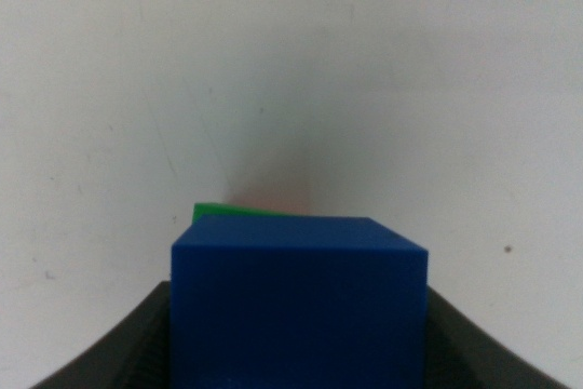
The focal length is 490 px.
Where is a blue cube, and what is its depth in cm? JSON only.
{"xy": [298, 303], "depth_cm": 10.5}
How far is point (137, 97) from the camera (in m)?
0.264
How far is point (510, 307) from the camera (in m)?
0.260
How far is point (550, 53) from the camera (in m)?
0.272
